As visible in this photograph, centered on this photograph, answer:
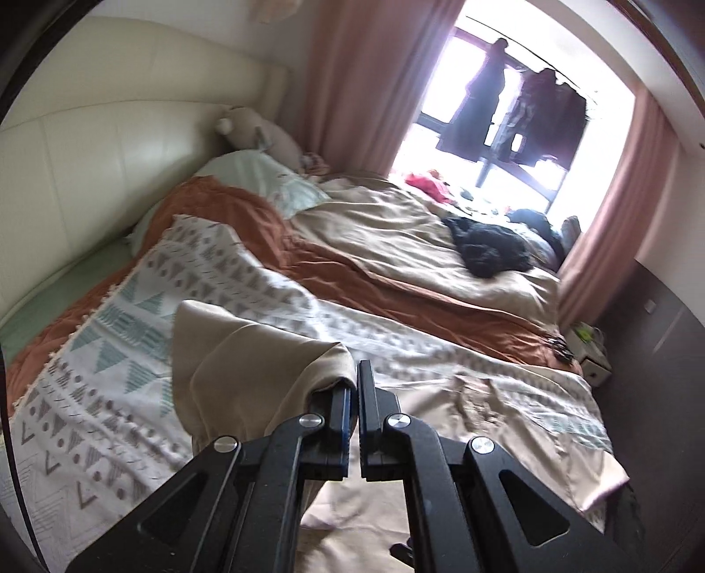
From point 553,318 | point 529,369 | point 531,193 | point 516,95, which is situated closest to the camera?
point 529,369

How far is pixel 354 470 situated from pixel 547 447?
1.787 ft

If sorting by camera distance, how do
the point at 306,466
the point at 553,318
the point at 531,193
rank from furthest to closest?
the point at 531,193 > the point at 553,318 > the point at 306,466

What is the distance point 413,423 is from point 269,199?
75.2cm

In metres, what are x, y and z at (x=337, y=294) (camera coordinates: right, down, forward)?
(-0.034, -0.011, 0.707)

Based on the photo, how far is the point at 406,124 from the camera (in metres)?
1.125

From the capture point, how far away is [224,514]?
0.042 m

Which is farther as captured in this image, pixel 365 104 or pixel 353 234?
pixel 365 104

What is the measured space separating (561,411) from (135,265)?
1.268m

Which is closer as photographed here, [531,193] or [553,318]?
[553,318]

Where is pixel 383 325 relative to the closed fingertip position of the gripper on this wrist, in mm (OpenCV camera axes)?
(82, 32, 542)

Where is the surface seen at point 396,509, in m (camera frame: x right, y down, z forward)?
(0.071, 0.326, 0.323)

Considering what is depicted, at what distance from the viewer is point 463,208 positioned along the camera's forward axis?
158.5 centimetres

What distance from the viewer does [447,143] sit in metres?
1.505

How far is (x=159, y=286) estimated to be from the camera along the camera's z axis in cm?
48.3

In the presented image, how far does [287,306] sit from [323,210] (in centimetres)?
46.1

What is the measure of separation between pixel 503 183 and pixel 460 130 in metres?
0.984

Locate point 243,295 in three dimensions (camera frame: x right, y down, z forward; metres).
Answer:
(-0.239, -0.008, 0.572)

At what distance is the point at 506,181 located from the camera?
81.17 inches

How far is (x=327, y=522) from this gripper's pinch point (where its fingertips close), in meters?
0.297

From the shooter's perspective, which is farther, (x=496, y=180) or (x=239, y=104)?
(x=496, y=180)

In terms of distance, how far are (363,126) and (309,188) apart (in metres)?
0.654

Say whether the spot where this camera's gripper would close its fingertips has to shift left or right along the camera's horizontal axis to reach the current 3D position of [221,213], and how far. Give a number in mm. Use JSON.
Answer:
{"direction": "left", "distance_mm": 328}

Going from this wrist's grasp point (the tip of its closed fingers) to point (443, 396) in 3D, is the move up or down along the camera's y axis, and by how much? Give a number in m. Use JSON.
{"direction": "down", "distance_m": 0.178}

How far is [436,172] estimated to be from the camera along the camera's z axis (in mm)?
1628

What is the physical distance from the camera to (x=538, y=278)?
107.0 centimetres

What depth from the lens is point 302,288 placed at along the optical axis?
25.19 inches
